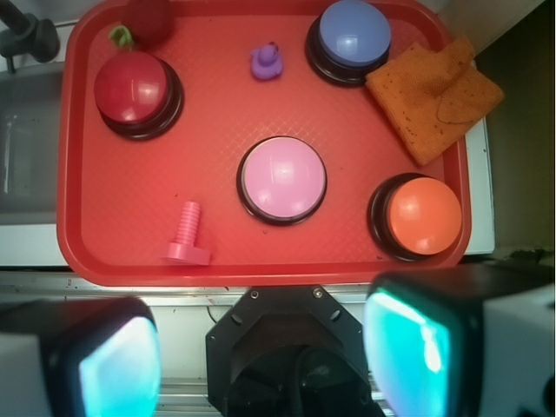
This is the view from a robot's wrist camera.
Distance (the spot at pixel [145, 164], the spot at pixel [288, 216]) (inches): 6
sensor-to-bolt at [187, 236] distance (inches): 10
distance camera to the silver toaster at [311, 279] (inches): silver toaster not visible
